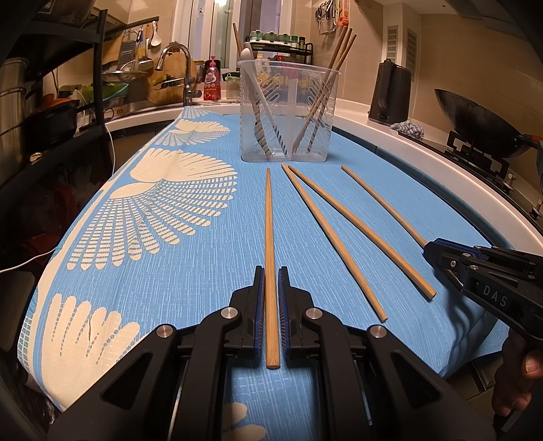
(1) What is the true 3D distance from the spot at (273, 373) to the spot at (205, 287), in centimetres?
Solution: 6.6 cm
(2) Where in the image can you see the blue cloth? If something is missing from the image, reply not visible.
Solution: (210, 258)
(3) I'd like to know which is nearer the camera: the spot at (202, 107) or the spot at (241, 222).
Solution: the spot at (241, 222)
